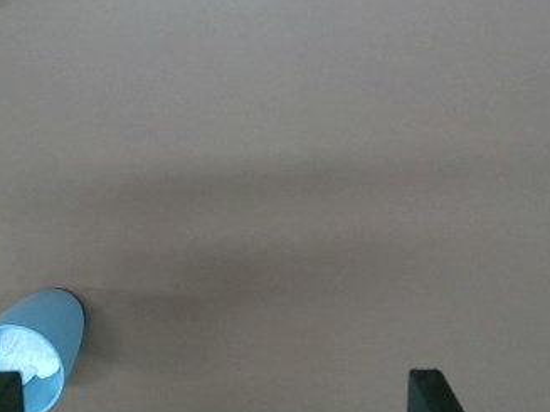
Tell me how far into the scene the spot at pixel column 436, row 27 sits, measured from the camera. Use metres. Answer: 0.547 m
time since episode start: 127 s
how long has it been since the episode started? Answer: 127 s
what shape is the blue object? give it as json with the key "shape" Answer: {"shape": "cylindrical"}
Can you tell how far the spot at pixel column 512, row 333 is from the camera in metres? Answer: 0.625 m
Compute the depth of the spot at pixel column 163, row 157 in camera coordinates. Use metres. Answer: 0.570 m
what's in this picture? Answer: a blue cup with something white and crumpled inside lies on a plain grayish-brown surface, with two dark gripper tips showing at the bottom edge.
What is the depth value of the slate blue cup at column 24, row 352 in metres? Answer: 0.550 m
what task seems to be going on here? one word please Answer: grasping
